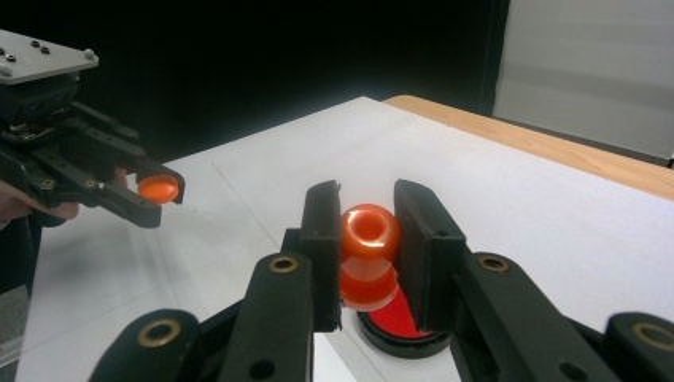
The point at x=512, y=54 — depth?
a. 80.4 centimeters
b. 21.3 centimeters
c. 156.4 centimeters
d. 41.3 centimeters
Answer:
c.
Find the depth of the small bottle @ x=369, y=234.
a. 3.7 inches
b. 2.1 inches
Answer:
a.
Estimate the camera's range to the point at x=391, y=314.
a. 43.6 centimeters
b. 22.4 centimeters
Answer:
b.
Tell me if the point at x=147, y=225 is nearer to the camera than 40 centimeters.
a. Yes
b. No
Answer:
a.
